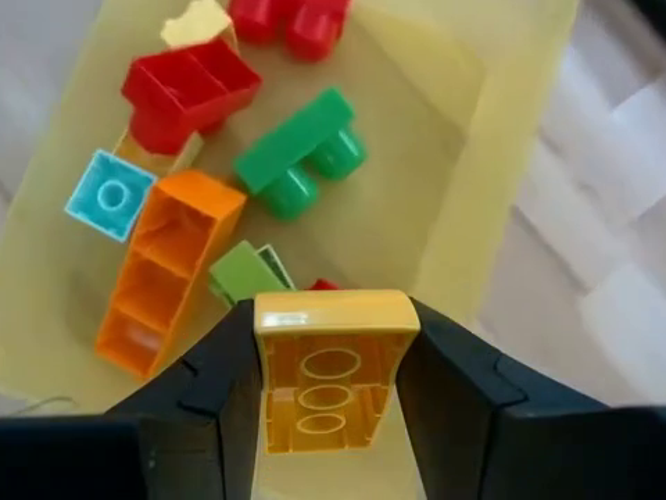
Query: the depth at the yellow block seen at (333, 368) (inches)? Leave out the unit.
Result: 3.8
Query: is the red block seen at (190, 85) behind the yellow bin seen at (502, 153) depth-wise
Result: No.
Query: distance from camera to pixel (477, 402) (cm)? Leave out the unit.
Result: 6.6
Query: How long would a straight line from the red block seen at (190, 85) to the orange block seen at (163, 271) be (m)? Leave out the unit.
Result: 0.086
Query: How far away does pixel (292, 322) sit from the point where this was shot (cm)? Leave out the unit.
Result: 8.6
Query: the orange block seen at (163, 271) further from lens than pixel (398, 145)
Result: No.
